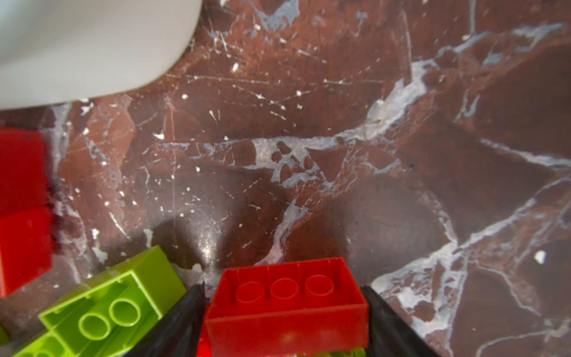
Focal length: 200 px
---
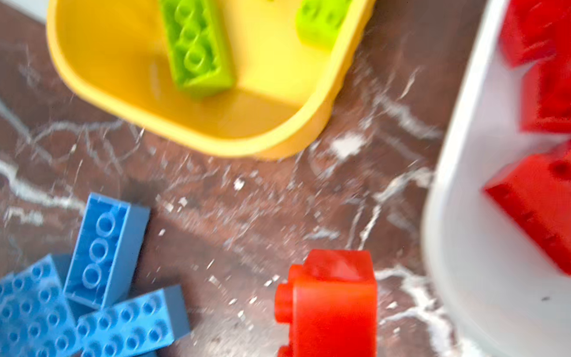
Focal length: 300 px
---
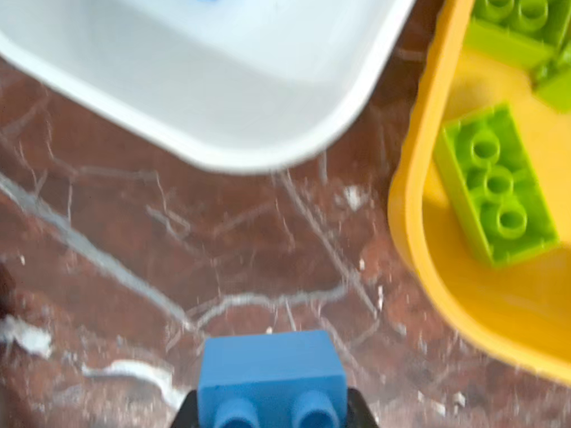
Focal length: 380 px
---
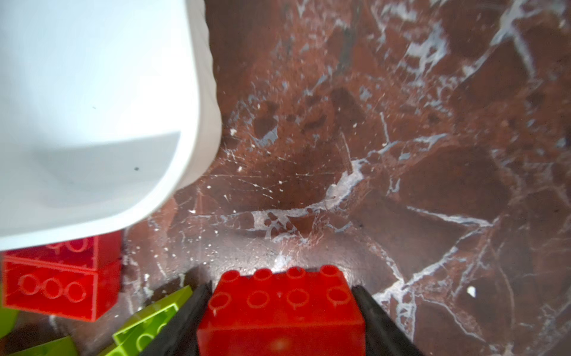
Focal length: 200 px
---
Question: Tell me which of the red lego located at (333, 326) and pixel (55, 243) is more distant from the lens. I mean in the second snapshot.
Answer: Pixel (55, 243).

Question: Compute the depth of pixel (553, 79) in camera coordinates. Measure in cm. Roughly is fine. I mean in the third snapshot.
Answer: 18 cm.

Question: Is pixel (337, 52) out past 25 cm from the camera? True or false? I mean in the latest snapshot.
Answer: False.

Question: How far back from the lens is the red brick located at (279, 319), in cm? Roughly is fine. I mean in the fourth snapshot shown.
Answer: 7 cm.

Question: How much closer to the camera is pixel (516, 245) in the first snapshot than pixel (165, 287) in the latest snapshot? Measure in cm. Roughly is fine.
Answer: 4 cm.

